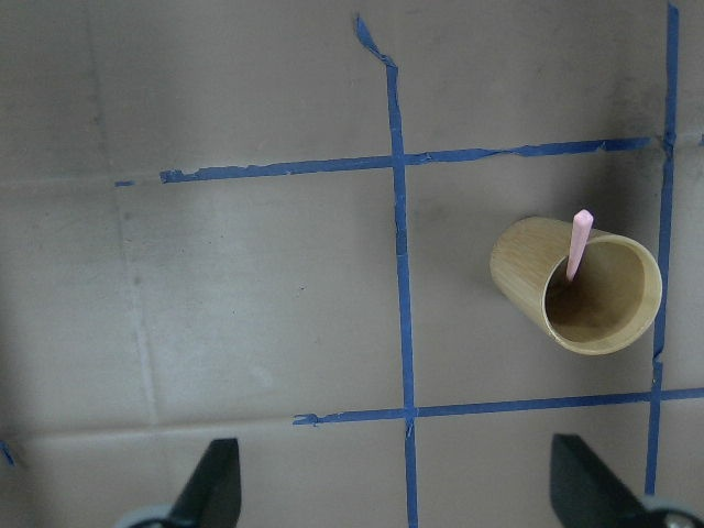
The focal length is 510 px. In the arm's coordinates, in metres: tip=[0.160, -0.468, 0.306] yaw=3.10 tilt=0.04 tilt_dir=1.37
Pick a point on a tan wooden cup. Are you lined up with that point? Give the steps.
Tan wooden cup: pixel (597, 314)
Where the gripper would land: (370, 283)
Error right in the image ≈ 0.173 m
Error up in the image ≈ -0.014 m
Image right, in the arm's axes = (cos(yaw), sin(yaw)) = (cos(3.10), sin(3.10)) = (-0.999, 0.042)
Image up, in the arm's axes = (-sin(yaw), cos(yaw)) = (-0.042, -0.999)
Move = error right × image right + error up × image up = 0.173 × (-0.999, 0.042) + (-0.014) × (-0.042, -0.999) = (-0.172, 0.021) m
New position = tip + move = (0.160, -0.468) + (-0.172, 0.021) = (-0.012, -0.447) m
Distance to move = √((-0.172)² + 0.021²) = 0.173 m
Lined up (within 0.02 m)? 0.173 ≥ 0.02, so no
